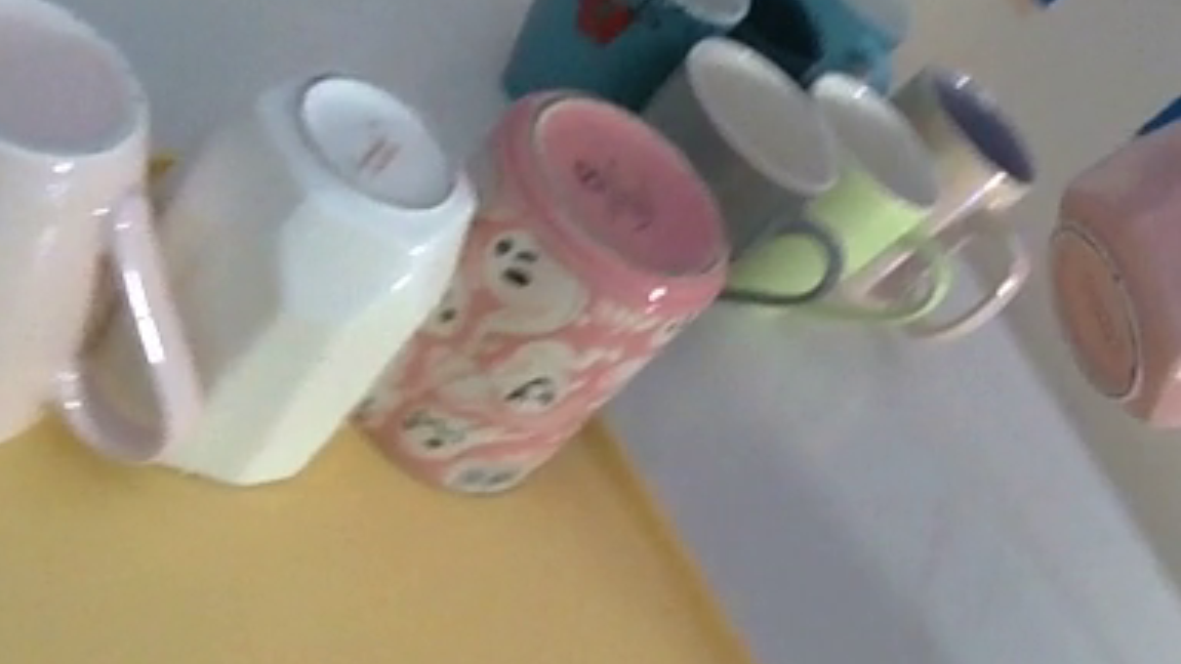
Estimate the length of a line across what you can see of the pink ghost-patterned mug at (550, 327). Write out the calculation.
Physical size ≈ 13.7 cm
Endpoints: (477, 490), (642, 123)
Apparent size = √((642 - 477)² + (490 - 123)²) = 402 px
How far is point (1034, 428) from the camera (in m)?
0.76
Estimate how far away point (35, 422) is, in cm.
33.1
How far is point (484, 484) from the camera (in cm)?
42.2
